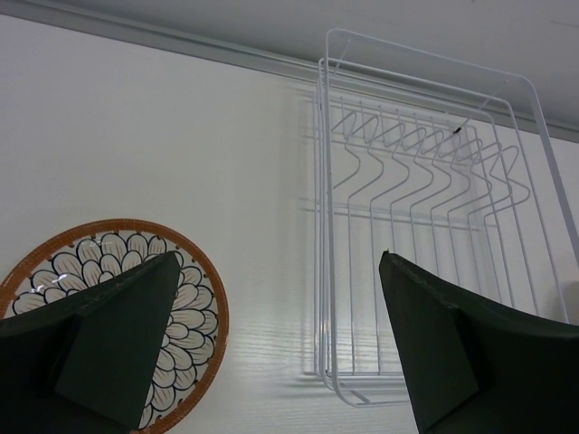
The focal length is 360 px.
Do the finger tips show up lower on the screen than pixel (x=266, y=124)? Yes.
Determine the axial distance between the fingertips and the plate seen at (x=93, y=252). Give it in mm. Roughly 118 mm ahead of the tips.
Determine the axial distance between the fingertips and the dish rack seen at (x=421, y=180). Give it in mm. Roughly 296 mm ahead of the tips.
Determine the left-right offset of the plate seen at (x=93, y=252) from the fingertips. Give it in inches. About 7.5 in to the left, I think.
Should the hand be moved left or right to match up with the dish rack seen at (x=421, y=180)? Pretty sure it's right.
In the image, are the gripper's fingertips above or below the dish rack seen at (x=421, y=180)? The gripper's fingertips appear below the dish rack seen at (x=421, y=180) in the image.
